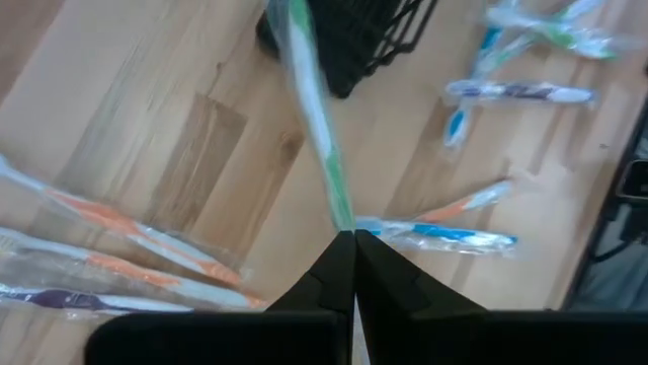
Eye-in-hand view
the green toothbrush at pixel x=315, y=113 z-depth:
24.4 cm.
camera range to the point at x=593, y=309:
34.9 cm.
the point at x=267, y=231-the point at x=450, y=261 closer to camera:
The point at x=267, y=231.
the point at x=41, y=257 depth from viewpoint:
19.6 cm.
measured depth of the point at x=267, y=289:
24.4 cm.
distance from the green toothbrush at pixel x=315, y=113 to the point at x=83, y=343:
21.8 cm.
